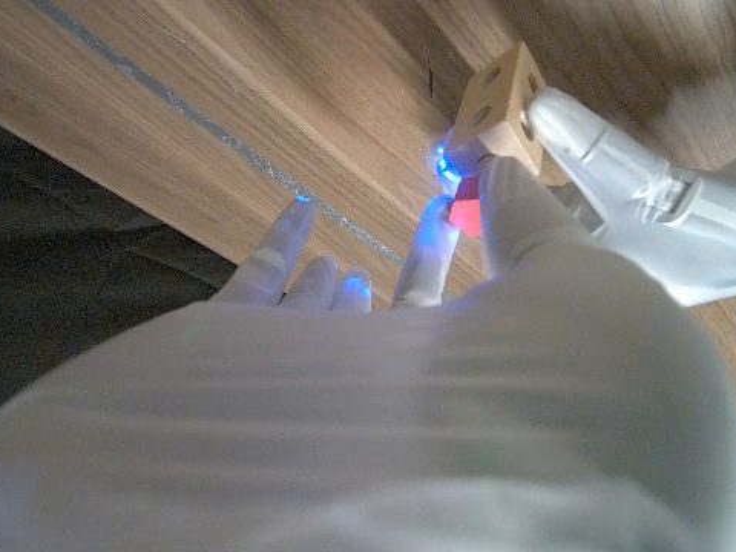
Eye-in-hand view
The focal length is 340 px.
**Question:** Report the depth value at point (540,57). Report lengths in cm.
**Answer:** 24.6 cm

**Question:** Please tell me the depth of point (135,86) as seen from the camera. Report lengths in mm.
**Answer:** 350 mm

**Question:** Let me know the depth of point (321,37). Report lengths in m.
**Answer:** 0.271 m

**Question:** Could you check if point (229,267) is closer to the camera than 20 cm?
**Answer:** No

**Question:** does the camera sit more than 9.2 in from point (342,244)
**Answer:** Yes

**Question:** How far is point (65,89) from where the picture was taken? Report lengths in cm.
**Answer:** 37.6 cm

